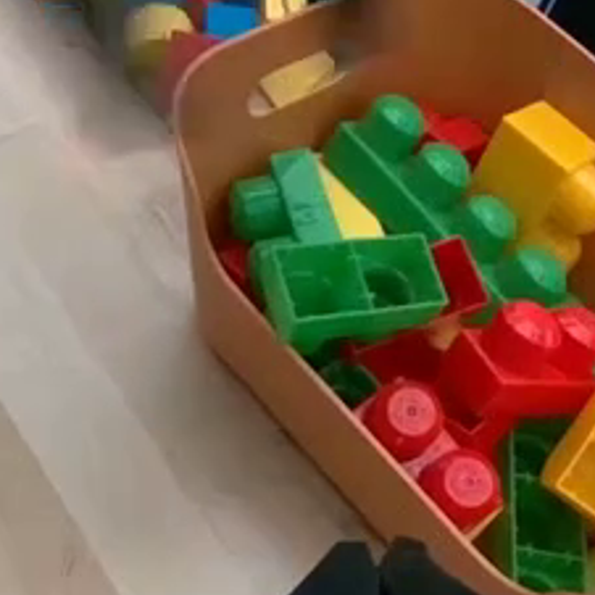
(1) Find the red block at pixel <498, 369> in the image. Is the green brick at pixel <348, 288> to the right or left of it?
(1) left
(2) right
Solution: 1
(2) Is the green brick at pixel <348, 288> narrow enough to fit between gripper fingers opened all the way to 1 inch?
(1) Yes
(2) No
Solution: 2
